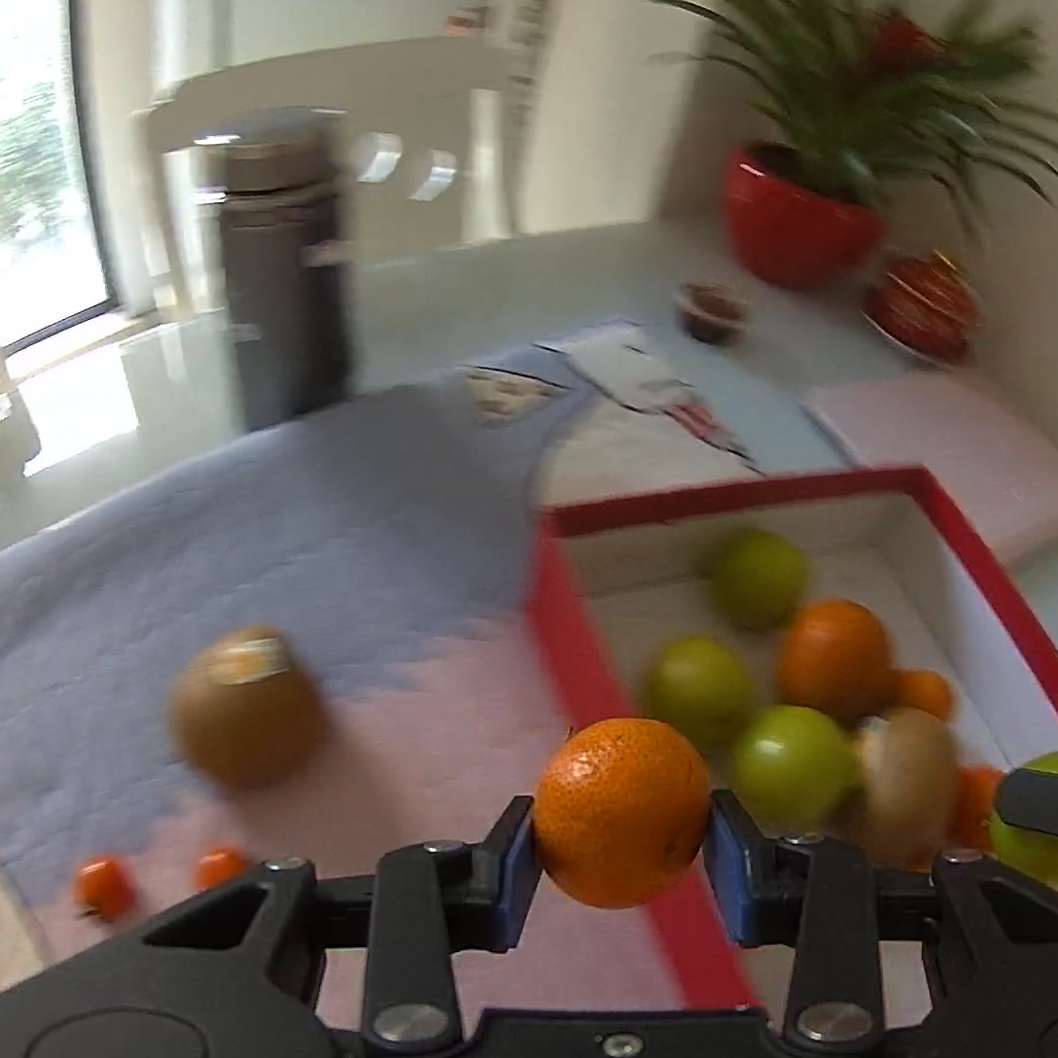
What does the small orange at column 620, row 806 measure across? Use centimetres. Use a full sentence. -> Width-wise, the small orange at column 620, row 806 comes in at 3.1 cm.
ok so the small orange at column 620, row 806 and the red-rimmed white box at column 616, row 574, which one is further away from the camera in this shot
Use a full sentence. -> Given the small orange at column 620, row 806 and the red-rimmed white box at column 616, row 574, the farther one from the lens is the red-rimmed white box.
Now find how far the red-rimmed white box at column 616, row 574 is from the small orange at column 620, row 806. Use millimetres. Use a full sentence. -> The 3D distance between the small orange at column 620, row 806 and the red-rimmed white box at column 616, row 574 comes to 228 mm.
